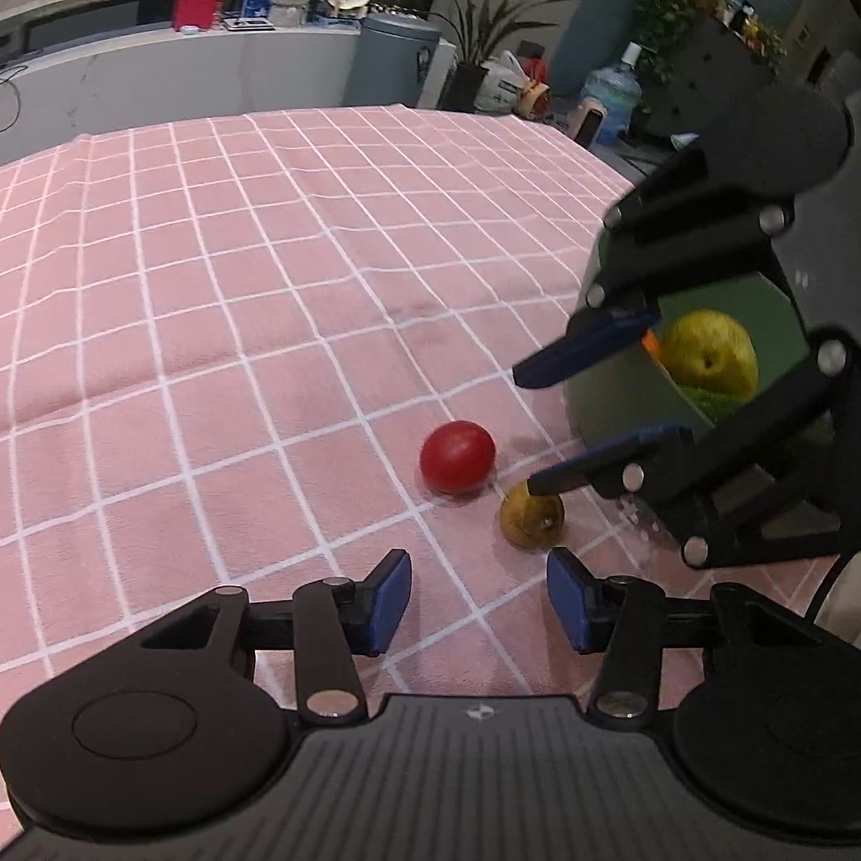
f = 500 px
- Does a 0.6 inches opening suffice to grasp the little red tomato seen at (456, 458) across its width? Yes or no?
- No
- need distance the little red tomato seen at (456, 458) to the yellow fruit seen at (530, 521)
Tell me briefly.
- Approximately 1.5 inches.
- What's the camera's distance to the pink checked cloth seen at (213, 336)? Tell me briefly.
- Depth: 8.1 inches.
